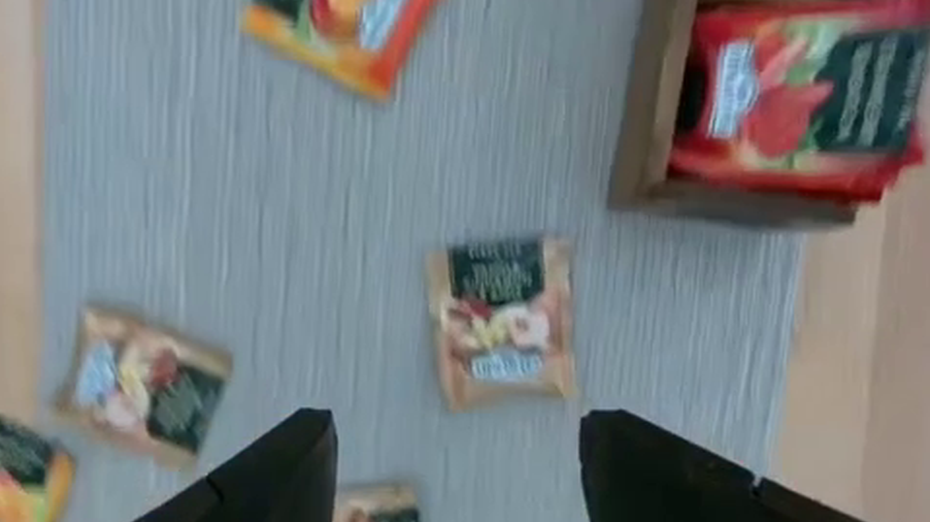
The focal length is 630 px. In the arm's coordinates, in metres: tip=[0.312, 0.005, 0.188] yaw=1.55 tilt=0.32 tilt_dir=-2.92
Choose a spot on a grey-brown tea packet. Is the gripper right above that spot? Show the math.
Grey-brown tea packet: pixel (505, 323)
Where the gripper would land: (452, 334)
Gap right in the picture ~ 0.026 m
Gap up in the picture ~ 0.006 m
Picture right, in the arm's axes = (cos(yaw), sin(yaw)) = (cos(1.55), sin(1.55)) = (0.021, 1.000)
Picture up, in the arm's axes = (-sin(yaw), cos(yaw)) = (-1.000, 0.021)
Move = gap right * picture right + gap up * picture up = 0.026 * (0.021, 1.000) + 0.006 * (-1.000, 0.021) = (-0.005, 0.026) m
Target = tip + move = (0.312, 0.005) + (-0.005, 0.026) = (0.307, 0.031) m
Length of the move = sqrt((-0.005)**2 + 0.026**2) = 0.026 m
Lined up (within 0.02 m)? 0.026 >= 0.02, so no
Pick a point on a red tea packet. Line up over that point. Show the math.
Red tea packet: pixel (812, 88)
Where the gripper would land: (452, 334)
Gap right in the picture ~ 0.129 m
Gap up in the picture ~ 0.095 m
Picture right, in the arm's axes = (cos(yaw), sin(yaw)) = (cos(1.55), sin(1.55)) = (0.021, 1.000)
Picture up, in the arm's axes = (-sin(yaw), cos(yaw)) = (-1.000, 0.021)
Move = gap right * picture right + gap up * picture up = 0.129 * (0.021, 1.000) + 0.095 * (-1.000, 0.021) = (-0.092, 0.131) m
Target = tip + move = (0.312, 0.005) + (-0.092, 0.131) = (0.220, 0.136) m
Length of the move = sqrt((-0.092)**2 + 0.131**2) = 0.160 m
Lined up to begin with (within 0.02 m)? 0.160 >= 0.02, so no
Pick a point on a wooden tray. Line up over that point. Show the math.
Wooden tray: pixel (670, 107)
Where the gripper would land: (452, 334)
Gap right in the picture ~ 0.083 m
Gap up in the picture ~ 0.092 m
Picture right, in the arm's axes = (cos(yaw), sin(yaw)) = (cos(1.55), sin(1.55)) = (0.021, 1.000)
Picture up, in the arm's axes = (-sin(yaw), cos(yaw)) = (-1.000, 0.021)
Move = gap right * picture right + gap up * picture up = 0.083 * (0.021, 1.000) + 0.092 * (-1.000, 0.021) = (-0.090, 0.085) m
Target = tip + move = (0.312, 0.005) + (-0.090, 0.085) = (0.222, 0.090) m
Length of the move = sqrt((-0.090)**2 + 0.085**2) = 0.124 m
Lined up to begin with (within 0.02 m)? 0.124 >= 0.02, so no
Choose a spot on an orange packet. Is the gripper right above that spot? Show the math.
Orange packet: pixel (350, 16)
Where the gripper would land: (452, 334)
Gap right in the picture ~ -0.047 m
Gap up in the picture ~ 0.149 m
Picture right, in the arm's axes = (cos(yaw), sin(yaw)) = (cos(1.55), sin(1.55)) = (0.021, 1.000)
Picture up, in the arm's axes = (-sin(yaw), cos(yaw)) = (-1.000, 0.021)
Move = gap right * picture right + gap up * picture up = -0.047 * (0.021, 1.000) + 0.149 * (-1.000, 0.021) = (-0.150, -0.044) m
Target = tip + move = (0.312, 0.005) + (-0.150, -0.044) = (0.162, -0.039) m
Length of the move = sqrt((-0.150)**2 + (-0.044)**2) = 0.156 m
Lined up (within 0.02 m)? 0.156 >= 0.02, so no
